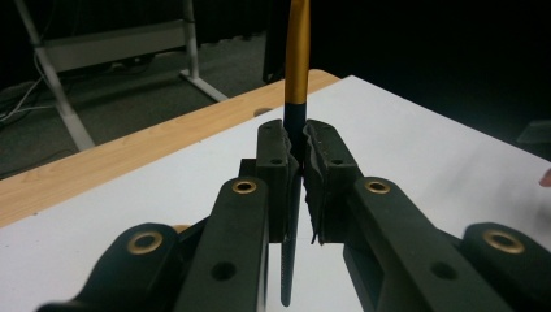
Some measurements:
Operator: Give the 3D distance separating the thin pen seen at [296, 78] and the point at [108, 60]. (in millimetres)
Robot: 1729 mm
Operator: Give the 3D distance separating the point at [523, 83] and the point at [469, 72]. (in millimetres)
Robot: 119 mm
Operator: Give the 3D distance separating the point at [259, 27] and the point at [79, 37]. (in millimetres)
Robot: 1549 mm
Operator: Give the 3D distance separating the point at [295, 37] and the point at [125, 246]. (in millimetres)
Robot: 79 mm
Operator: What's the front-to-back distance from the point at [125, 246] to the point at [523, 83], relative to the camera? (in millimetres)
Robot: 599 mm
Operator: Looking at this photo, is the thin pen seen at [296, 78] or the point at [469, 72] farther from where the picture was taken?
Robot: the point at [469, 72]
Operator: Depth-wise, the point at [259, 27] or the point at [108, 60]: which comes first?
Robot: the point at [108, 60]
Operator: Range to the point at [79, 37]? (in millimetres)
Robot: 1375 mm
